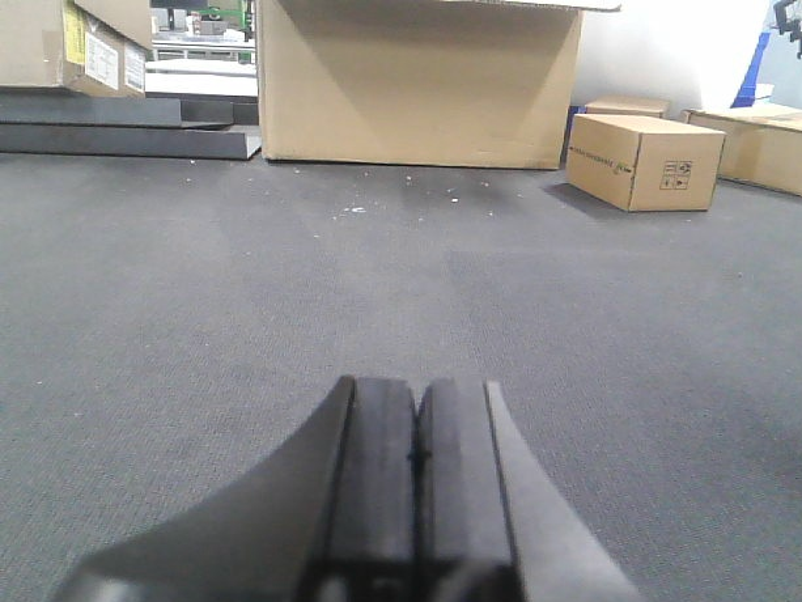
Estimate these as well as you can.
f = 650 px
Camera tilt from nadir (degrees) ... 66°
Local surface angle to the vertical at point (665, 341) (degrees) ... 90°
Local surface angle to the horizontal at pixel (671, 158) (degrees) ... 87°
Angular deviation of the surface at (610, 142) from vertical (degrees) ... 0°
